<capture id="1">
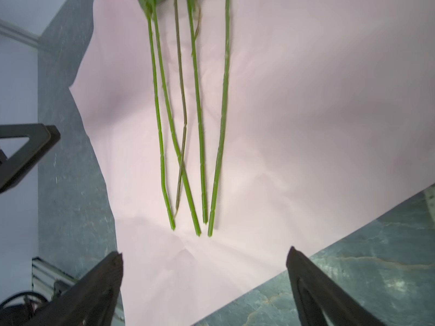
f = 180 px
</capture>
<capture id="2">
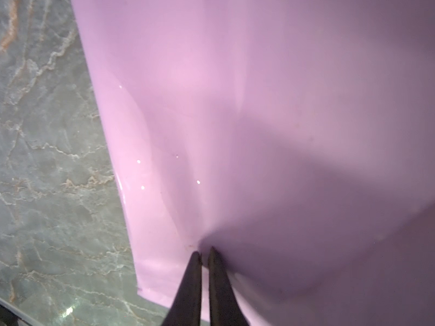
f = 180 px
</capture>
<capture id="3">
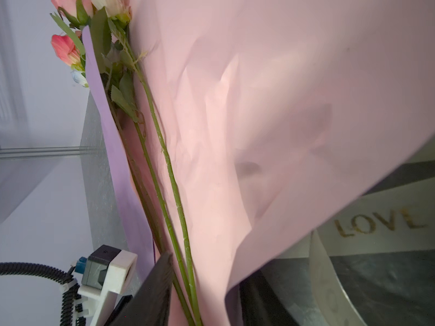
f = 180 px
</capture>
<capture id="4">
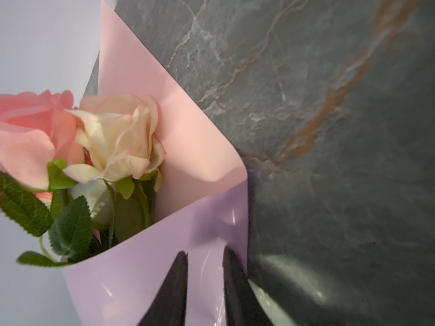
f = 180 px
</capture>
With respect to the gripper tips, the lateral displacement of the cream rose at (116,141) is 2 inches left.
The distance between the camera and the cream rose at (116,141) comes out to 4 inches.
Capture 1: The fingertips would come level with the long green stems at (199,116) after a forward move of 7 inches.
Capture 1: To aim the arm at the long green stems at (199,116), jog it 0 inches left and 1 inch up.
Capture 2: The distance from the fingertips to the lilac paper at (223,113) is 3 inches.
